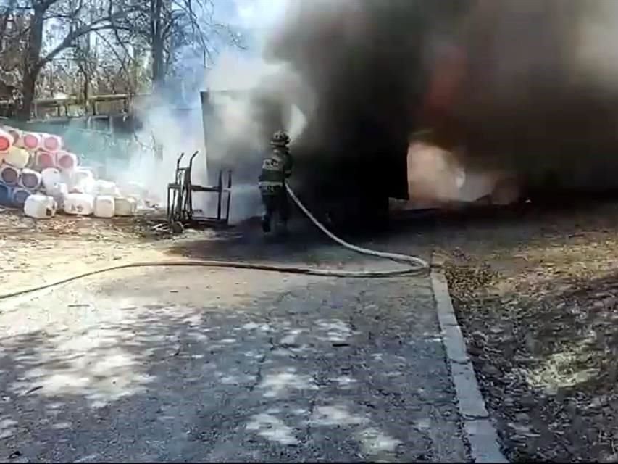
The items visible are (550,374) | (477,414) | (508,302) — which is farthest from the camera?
(508,302)

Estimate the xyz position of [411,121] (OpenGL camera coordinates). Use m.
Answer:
(1.73, 1.86, -13.46)

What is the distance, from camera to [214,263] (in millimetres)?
8875

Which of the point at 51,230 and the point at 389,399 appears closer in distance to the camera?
the point at 389,399

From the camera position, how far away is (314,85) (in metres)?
13.7

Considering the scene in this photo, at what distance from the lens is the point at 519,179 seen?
46.5ft

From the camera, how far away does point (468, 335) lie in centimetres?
588

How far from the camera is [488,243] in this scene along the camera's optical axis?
32.7ft

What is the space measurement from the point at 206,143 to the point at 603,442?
10.6 metres

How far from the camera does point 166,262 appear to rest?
9.01 m

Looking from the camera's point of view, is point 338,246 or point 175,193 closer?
point 338,246

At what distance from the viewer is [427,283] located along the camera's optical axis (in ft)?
25.7

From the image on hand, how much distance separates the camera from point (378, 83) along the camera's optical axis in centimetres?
1333

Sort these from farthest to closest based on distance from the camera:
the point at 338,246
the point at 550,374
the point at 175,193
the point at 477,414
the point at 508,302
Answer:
the point at 175,193 > the point at 338,246 > the point at 508,302 > the point at 550,374 > the point at 477,414

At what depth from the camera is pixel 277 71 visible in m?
14.3

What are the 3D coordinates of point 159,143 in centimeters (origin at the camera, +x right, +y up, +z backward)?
(-341, 203, -1818)

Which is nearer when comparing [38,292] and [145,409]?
[145,409]

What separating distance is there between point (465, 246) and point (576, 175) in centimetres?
470

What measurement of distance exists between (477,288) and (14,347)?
4086mm

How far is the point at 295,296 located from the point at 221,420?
10.4 ft

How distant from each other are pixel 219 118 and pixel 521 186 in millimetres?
5448

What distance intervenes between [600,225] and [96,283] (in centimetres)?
626

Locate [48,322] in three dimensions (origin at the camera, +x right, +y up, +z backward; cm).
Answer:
(-209, -73, -639)
